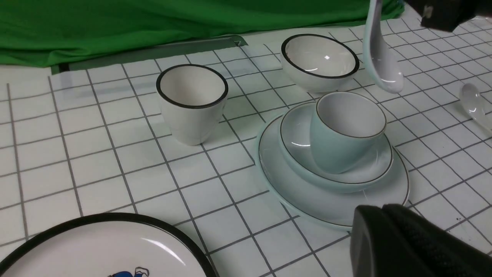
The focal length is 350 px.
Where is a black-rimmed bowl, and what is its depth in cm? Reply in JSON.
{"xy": [319, 61], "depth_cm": 54.1}
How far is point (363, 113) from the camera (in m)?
0.413
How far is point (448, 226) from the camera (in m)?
0.393
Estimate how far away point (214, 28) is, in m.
0.581
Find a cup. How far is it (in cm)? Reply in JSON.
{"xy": [342, 135], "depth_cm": 35.3}
